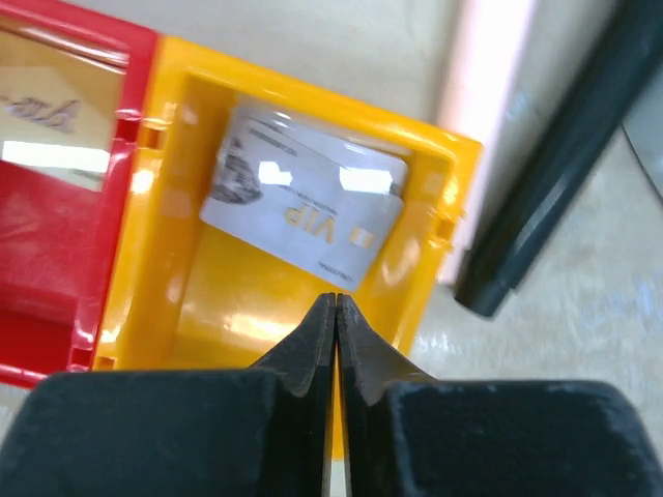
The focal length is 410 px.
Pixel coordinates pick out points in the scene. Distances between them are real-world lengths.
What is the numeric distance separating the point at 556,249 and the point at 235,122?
0.640 ft

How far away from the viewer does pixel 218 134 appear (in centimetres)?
19.3

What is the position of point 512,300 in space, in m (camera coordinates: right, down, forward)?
(0.105, 0.028, 0.247)

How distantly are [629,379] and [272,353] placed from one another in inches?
10.85

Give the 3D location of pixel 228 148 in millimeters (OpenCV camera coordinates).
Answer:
(-52, -50, 191)

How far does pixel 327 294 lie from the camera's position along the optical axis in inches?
5.64

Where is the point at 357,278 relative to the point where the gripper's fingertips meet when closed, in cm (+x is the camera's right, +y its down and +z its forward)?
(1.1, -0.6, 5.8)

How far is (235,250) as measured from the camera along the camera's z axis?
228 millimetres

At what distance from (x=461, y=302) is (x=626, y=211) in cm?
11.7

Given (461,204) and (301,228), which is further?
(301,228)

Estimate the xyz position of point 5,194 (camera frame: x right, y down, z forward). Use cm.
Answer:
(-17.9, -3.3, 21.5)

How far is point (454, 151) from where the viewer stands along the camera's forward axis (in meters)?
0.149

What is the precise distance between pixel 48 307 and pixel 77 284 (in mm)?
22

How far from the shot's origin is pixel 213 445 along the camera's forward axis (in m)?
0.031

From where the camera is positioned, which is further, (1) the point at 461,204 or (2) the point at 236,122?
(2) the point at 236,122

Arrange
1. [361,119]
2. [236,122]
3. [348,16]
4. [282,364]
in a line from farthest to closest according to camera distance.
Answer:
[348,16]
[236,122]
[361,119]
[282,364]

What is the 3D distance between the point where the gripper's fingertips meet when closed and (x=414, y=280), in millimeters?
34

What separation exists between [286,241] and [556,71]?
0.175 m

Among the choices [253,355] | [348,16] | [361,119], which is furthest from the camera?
[253,355]

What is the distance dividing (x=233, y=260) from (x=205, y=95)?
0.320 ft

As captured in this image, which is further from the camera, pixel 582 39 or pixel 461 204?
pixel 582 39

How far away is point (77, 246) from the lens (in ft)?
0.733

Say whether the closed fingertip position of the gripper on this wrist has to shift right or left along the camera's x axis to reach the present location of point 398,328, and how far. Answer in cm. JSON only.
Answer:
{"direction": "right", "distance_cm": 2.5}

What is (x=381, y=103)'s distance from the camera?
0.219 metres

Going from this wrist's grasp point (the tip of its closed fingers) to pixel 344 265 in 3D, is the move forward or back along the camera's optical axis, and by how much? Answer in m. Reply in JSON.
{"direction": "forward", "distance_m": 0.057}

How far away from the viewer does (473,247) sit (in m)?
0.238

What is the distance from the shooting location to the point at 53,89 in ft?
0.596
